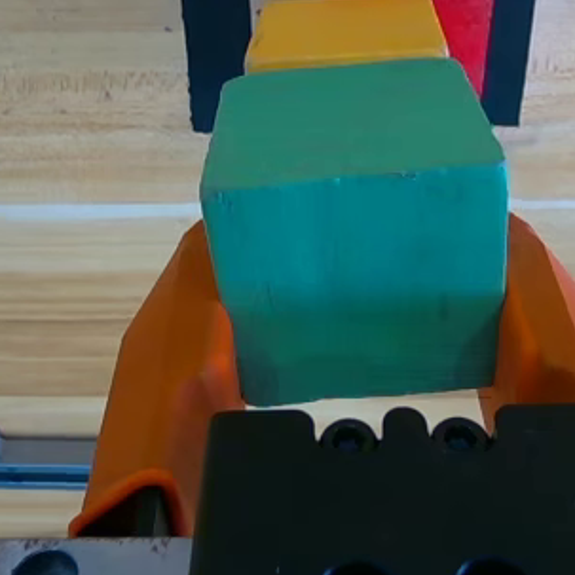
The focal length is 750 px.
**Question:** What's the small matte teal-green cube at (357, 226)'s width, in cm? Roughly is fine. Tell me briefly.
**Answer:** The width across the small matte teal-green cube at (357, 226) works out to 4 centimeters.

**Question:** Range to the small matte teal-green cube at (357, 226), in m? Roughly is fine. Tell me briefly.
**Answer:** The z-distance from the camera to the small matte teal-green cube at (357, 226) is 0.11 meters.

